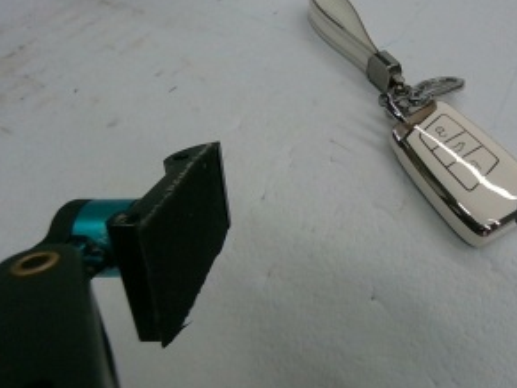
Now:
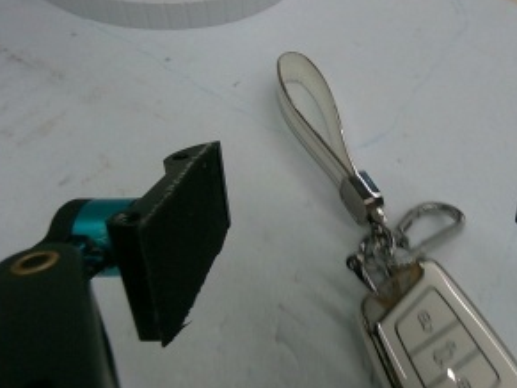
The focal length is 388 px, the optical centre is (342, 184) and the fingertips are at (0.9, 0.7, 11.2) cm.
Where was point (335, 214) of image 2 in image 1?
[363, 87]
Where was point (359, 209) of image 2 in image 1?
[383, 75]
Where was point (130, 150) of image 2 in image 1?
[202, 54]
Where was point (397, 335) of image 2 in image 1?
[421, 140]
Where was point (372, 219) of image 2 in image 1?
[393, 82]
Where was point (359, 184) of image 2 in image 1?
[382, 57]
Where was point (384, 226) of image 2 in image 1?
[404, 85]
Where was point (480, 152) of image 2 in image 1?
[474, 50]
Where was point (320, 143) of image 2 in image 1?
[348, 36]
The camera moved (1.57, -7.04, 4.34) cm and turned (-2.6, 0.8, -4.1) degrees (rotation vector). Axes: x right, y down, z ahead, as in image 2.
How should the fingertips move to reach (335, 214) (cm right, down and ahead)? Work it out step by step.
Same point in image 1: (363, 87)
Lens distortion: small
With the camera's turn undone = (363, 87) rotated by (2.6, -0.8, 4.1) degrees = (365, 70)
Shift in y = 70 − 214 = -144 px
Pixels from centre = 70 − 184 = -114 px
Depth = (focal length × move down − pixels from centre × move ahead) ÷ shift = (388 × (-7.04) − (-114) × 4.34) ÷ (-144) = (-2731.52 − (-494.76)) ÷ (-144) = -2236.76 ÷ (-144) = 15.5 cm
Right of the camera = (x − centre x) × depth ÷ focal length = (335 − 342) × 15.5 ÷ 388 = -0.3 cm
Down from the camera = (y − centre y) × depth ÷ focal length = (214 − 184) × 15.5 ÷ 388 = 1.2 cm
From the fingertips = (right, down, depth) − fingertips = (-0.3, 1.2, 15.5) − (0.9, 0.7, 11.2) = (-1.2, 0.5, 4.3) cm
If I closed now, would that point be between the fingertips? no
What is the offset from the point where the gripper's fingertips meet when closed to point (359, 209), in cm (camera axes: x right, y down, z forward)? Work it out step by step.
Same point in image 1: (383, 75)
Lens distortion: small
With the camera's turn undone = (383, 75) rotated by (2.6, -0.8, 4.1) degrees = (386, 59)
Shift in y = 59 − 209 = -150 px
Pixels from centre = 59 − 184 = -125 px
Depth = (focal length × move down − pixels from centre × move ahead) ÷ shift = (388 × (-7.04) − (-125) × 4.34) ÷ (-150) = (-2731.52 − (-542.5)) ÷ (-150) = -2189.02 ÷ (-150) = 14.6 cm
Right of the camera = (x − centre x) × depth ÷ focal length = (359 − 342) × 14.6 ÷ 388 = 0.6 cm
Down from the camera = (y − centre y) × depth ÷ focal length = (209 − 184) × 14.6 ÷ 388 = 0.9 cm
From the fingertips = (right, down, depth) − fingertips = (0.6, 0.9, 14.6) − (0.9, 0.7, 11.2) = (-0.3, 0.2, 3.4) cm
If I closed now, would that point be between the fingertips? no
